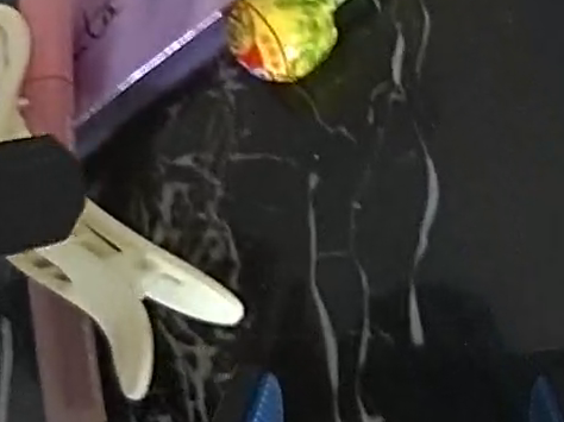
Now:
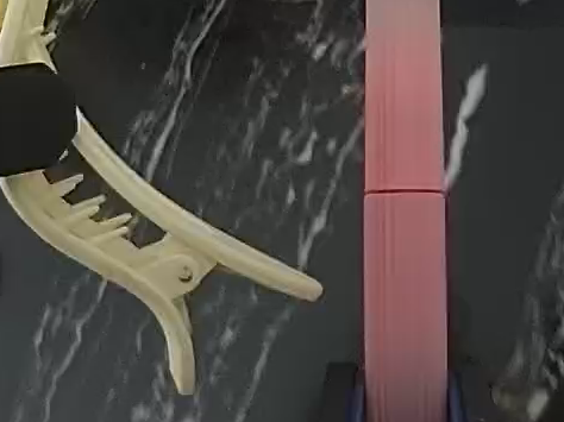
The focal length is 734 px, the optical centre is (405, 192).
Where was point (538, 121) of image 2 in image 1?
out of view
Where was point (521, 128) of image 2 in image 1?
out of view
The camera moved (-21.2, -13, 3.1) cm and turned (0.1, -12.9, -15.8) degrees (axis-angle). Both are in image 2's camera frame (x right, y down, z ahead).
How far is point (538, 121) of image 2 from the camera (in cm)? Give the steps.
In image 1: out of view, so can't triangulate
Estimated depth: about 27.3 cm
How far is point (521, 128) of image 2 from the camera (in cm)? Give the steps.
In image 1: out of view, so can't triangulate
Estimated depth: about 27.4 cm
